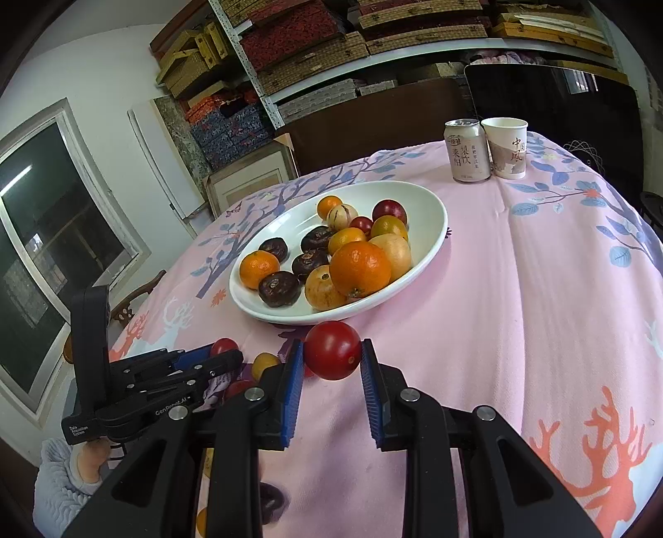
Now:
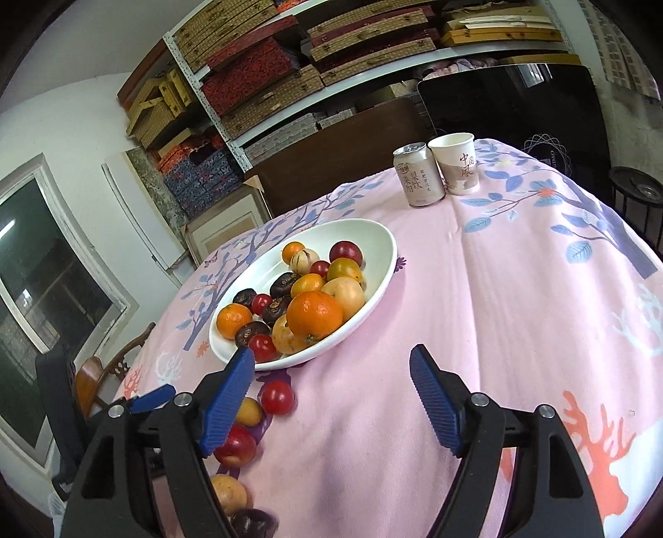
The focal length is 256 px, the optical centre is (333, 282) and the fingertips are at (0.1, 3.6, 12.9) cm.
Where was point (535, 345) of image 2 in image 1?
[579, 335]
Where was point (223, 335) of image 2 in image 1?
[246, 284]
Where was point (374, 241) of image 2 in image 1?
[421, 205]
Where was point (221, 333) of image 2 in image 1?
[243, 282]
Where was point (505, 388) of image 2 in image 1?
[549, 372]
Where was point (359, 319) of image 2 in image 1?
[406, 281]
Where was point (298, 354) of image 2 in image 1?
[336, 309]
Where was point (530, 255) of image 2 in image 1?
[576, 248]
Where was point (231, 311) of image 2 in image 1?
[258, 258]
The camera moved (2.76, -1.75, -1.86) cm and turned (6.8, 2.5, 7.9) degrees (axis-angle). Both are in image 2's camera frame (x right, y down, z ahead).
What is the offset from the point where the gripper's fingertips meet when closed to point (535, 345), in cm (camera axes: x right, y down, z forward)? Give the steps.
Same point in image 1: (579, 335)
Lens distortion: too large to triangulate
Estimated depth ~ 13.5 cm
Right of the camera ~ 14.3 cm
Down from the camera ~ 4.5 cm
Offset = (right, down, depth) - fingertips = (14.3, 4.5, 13.5) - (0.1, 3.6, 12.9) = (14.2, 0.9, 0.6) cm
Between the fingers? no
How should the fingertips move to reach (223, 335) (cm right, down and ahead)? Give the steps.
Same point in image 1: (246, 284)
Lens distortion: too large to triangulate
Estimated depth ~ 28.7 cm
Right of the camera ~ -13.3 cm
Down from the camera ~ 6.5 cm
Offset = (right, down, depth) - fingertips = (-13.3, 6.5, 28.7) - (0.1, 3.6, 12.9) = (-13.4, 2.9, 15.8) cm
Between the fingers? no
